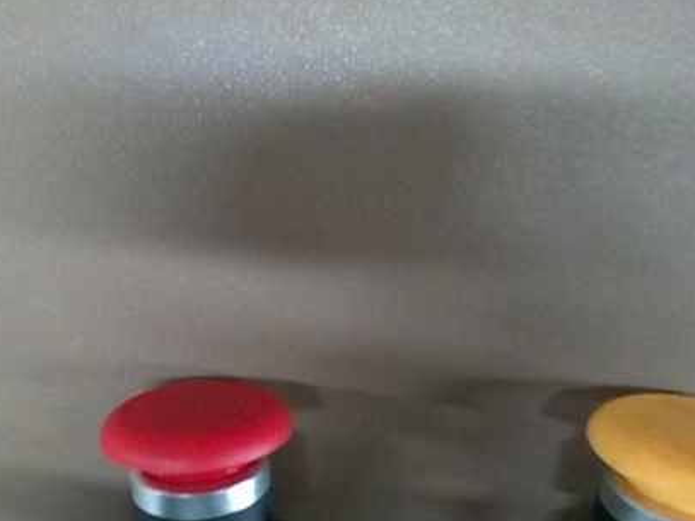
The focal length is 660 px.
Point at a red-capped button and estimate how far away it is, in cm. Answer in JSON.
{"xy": [190, 434], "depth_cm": 12.6}
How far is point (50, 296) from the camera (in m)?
0.154
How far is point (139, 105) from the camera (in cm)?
13.6
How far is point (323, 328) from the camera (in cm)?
14.6
